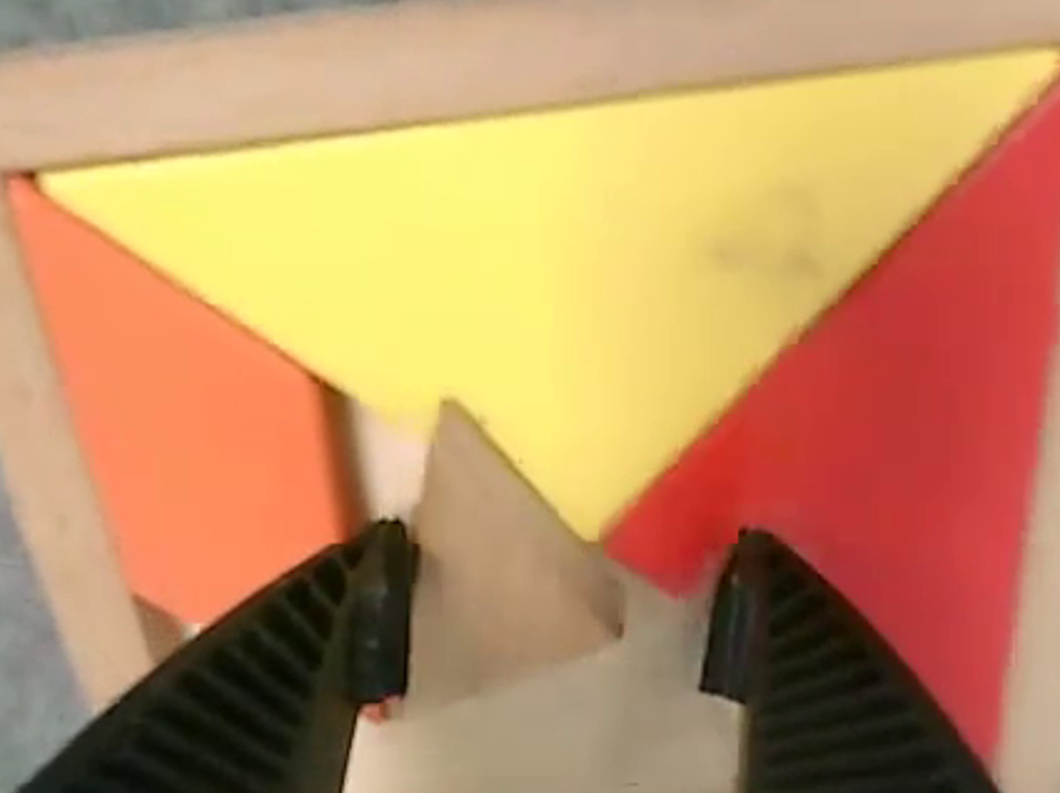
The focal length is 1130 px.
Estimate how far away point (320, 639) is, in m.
0.106
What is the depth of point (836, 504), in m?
0.131
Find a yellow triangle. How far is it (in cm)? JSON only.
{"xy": [582, 273], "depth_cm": 11.7}
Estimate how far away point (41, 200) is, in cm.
11.1
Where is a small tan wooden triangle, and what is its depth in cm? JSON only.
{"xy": [515, 597], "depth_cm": 12.6}
